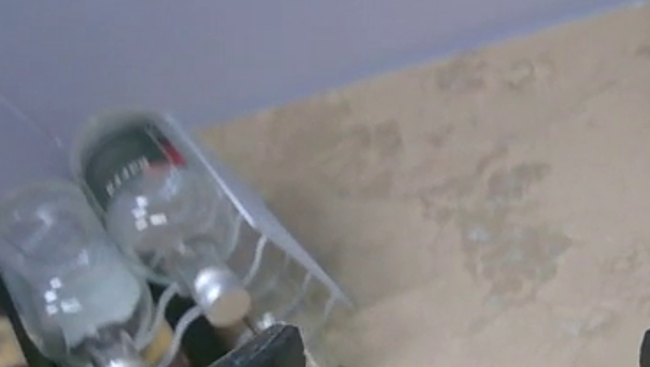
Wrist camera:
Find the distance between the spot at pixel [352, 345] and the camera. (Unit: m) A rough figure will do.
0.66m
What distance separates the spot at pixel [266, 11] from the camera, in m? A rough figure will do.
0.84m
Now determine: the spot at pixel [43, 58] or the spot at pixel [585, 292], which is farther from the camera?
the spot at pixel [43, 58]
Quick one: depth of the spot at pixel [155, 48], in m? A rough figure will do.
0.91m
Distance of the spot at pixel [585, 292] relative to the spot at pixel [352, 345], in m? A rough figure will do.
0.21m
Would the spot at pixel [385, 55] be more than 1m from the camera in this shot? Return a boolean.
false
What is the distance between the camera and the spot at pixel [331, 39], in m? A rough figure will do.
0.85m
